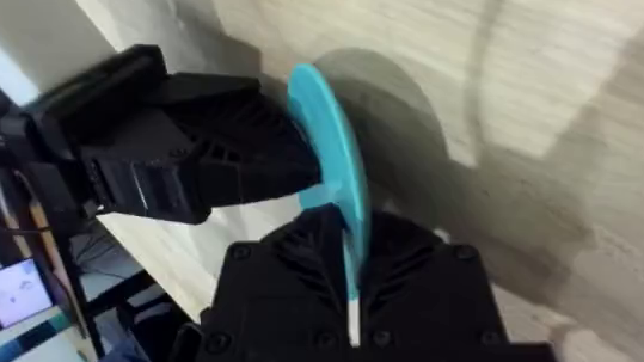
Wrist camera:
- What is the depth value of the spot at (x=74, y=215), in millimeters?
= 215
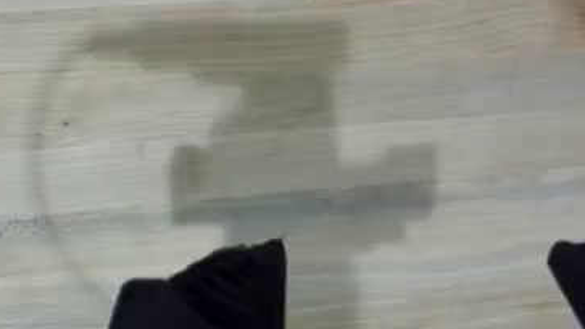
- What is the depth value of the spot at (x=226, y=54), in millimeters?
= 420
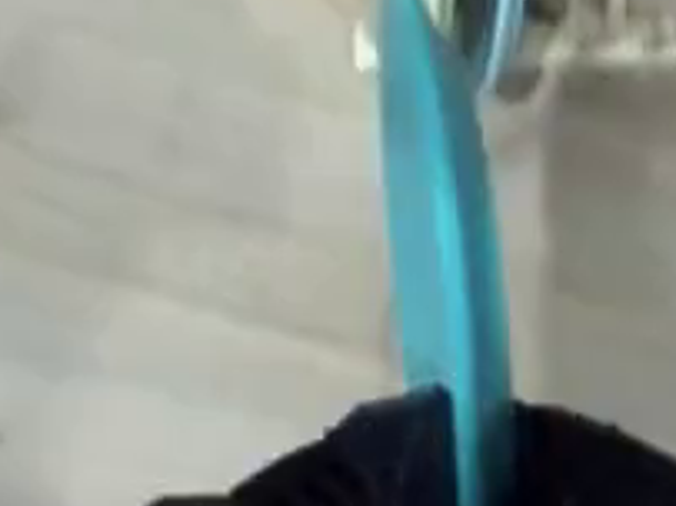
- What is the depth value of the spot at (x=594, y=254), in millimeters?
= 487
